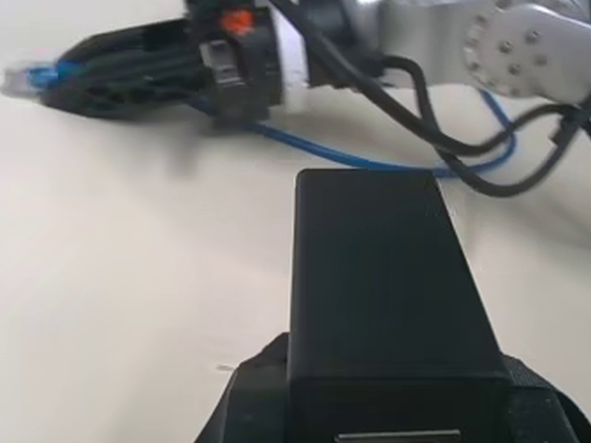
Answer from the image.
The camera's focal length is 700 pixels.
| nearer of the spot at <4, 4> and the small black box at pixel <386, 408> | the small black box at pixel <386, 408> |
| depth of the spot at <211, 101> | 32.7 cm |
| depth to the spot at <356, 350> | 6.6 cm |
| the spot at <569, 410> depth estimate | 7.2 cm |
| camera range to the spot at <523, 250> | 35.6 cm |
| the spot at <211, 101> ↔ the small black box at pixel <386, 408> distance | 27.6 cm |
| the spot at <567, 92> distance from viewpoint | 32.8 cm |
